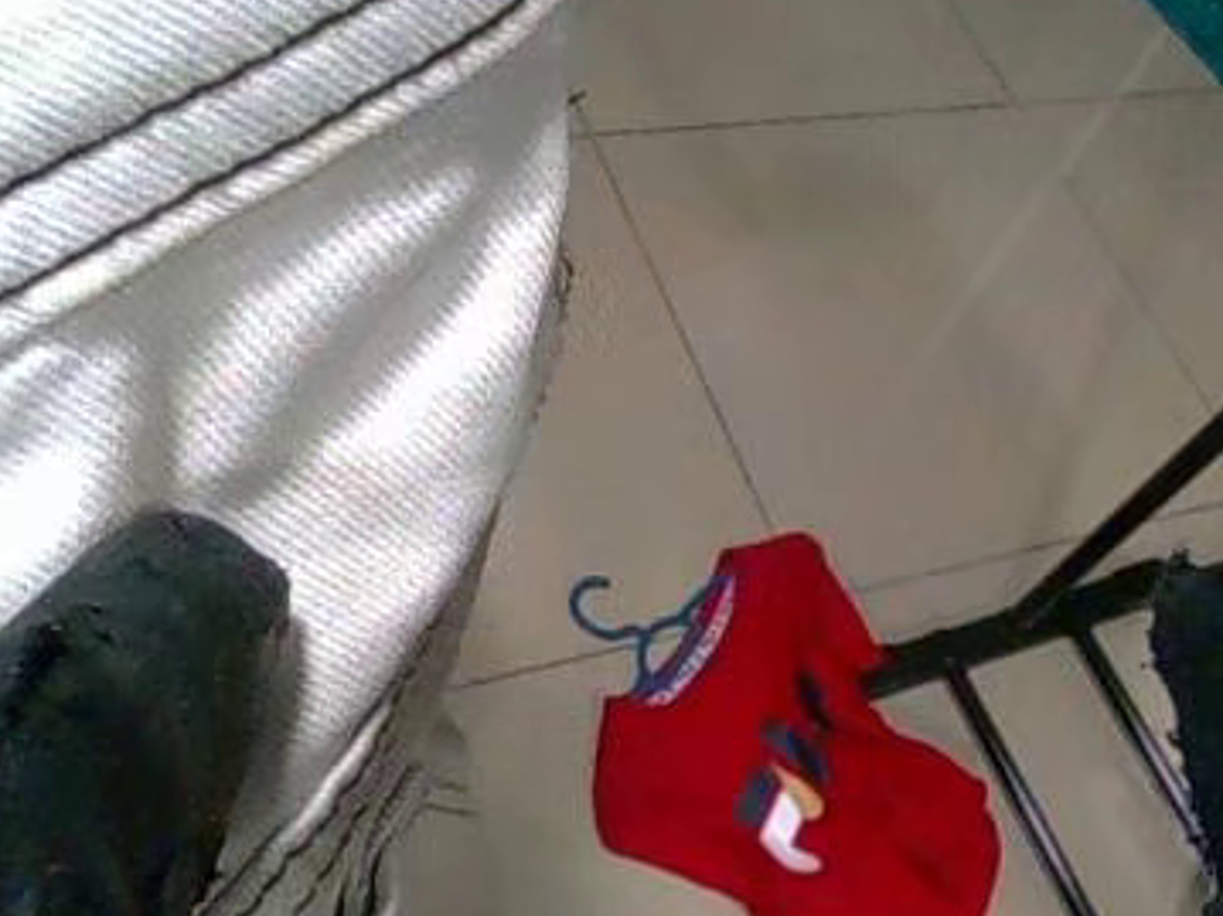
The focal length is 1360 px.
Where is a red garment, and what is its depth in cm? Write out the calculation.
Position in the image: (754, 727)
Edges: (669, 663), (988, 890)
Span in pixels = sqrt((988 - 669)^2 + (890 - 663)^2) = 392 px
Actual span: about 27.9 cm
Distance = focal length * actual span / span in pixels = 1360 * 27.9 / 392 = 96.8 cm
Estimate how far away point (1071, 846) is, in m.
1.02
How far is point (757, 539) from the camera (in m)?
1.07
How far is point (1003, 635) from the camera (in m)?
1.07
